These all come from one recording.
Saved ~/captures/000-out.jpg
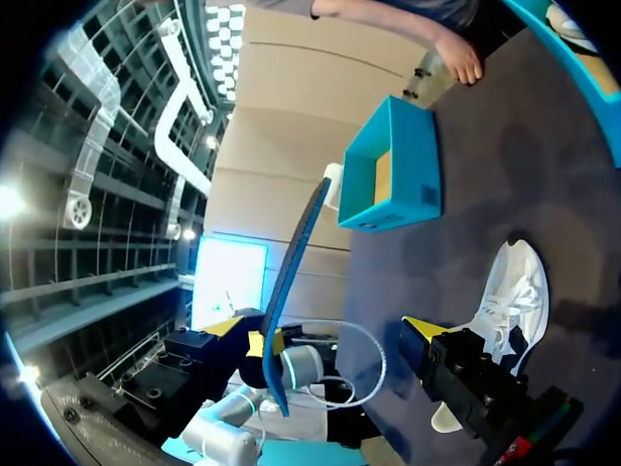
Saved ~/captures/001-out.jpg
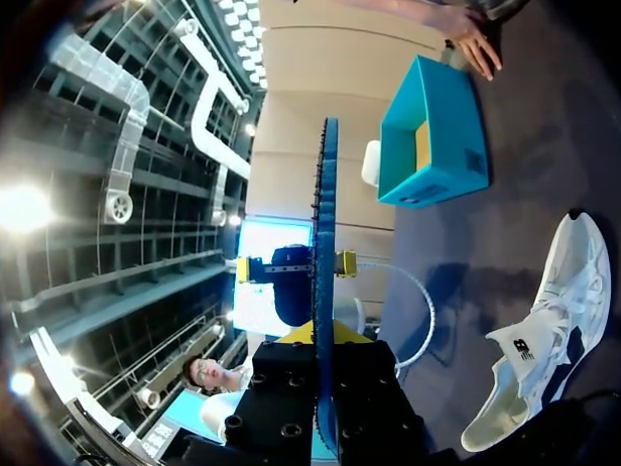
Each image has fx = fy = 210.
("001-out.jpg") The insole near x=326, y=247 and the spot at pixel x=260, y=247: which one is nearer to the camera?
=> the insole near x=326, y=247
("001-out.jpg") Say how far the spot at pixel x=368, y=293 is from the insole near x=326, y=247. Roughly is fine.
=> 7 feet
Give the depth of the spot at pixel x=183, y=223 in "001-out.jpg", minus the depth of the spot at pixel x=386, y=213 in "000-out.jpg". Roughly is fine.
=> 15 feet
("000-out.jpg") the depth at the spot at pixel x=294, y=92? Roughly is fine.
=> 6 feet
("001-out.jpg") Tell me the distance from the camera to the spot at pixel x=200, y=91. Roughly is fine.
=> 11 feet
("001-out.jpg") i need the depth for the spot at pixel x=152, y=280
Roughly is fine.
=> 14 feet
